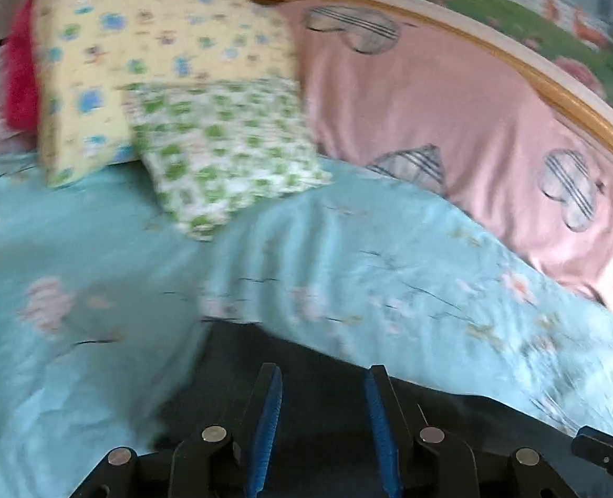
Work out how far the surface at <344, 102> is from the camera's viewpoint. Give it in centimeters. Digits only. 63.3
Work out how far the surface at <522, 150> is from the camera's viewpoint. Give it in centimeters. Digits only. 55.7
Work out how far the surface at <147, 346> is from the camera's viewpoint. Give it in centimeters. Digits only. 23.7
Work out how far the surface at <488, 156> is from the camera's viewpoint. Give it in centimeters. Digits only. 58.3
